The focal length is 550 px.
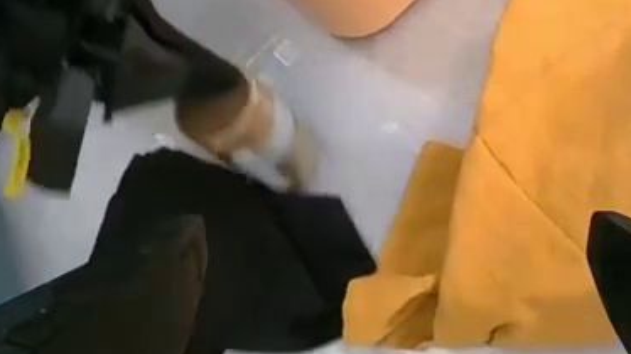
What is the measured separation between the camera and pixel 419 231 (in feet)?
1.228

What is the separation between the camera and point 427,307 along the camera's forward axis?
0.336 m

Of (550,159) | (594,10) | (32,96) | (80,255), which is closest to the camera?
(32,96)

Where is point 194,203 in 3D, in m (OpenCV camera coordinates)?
(-0.090, 0.019, 0.423)

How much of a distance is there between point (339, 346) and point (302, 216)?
9.2cm

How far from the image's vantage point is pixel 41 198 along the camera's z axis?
0.534m

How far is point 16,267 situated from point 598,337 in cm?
47.1

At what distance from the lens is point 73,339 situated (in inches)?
2.68

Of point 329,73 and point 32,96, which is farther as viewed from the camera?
point 329,73

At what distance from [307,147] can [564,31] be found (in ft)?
0.646

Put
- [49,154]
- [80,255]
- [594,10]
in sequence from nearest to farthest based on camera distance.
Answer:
[49,154] → [594,10] → [80,255]

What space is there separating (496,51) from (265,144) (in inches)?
6.66

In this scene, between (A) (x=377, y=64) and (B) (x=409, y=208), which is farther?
(A) (x=377, y=64)

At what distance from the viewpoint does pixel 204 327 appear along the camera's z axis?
1.274 feet

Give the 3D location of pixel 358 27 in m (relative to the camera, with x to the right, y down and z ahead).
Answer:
(0.035, -0.119, 0.428)

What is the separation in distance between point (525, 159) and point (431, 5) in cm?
17.6

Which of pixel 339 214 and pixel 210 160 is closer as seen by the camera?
pixel 339 214

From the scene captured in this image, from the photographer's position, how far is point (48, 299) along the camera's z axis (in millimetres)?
73

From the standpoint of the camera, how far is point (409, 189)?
15.31 inches

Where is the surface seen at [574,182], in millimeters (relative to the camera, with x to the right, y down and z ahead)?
(150, 3, 308)

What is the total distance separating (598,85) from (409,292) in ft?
0.562

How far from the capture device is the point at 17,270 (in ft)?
1.661

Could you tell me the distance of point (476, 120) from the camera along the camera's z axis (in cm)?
34.7
